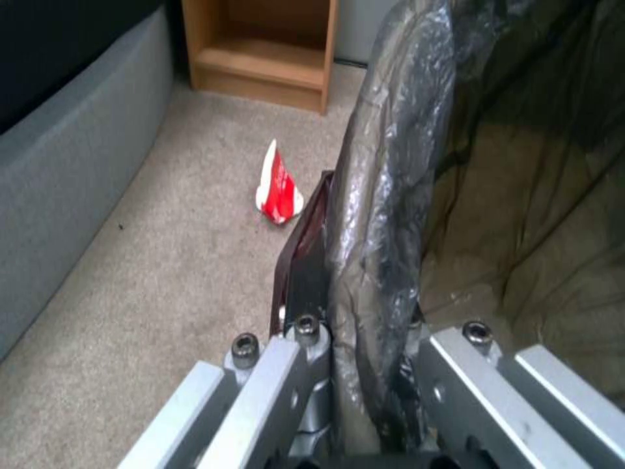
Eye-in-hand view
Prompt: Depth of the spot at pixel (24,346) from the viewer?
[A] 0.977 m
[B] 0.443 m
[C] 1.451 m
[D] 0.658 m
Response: [B]

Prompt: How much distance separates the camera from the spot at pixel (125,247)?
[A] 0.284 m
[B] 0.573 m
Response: [B]

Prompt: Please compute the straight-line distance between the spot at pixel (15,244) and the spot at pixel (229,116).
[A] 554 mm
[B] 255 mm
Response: [A]

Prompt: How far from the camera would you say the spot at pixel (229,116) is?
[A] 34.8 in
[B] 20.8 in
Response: [A]

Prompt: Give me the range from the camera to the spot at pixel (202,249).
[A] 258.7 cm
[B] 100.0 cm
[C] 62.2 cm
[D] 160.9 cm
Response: [C]

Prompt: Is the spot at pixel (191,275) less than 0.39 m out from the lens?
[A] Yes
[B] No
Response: [B]

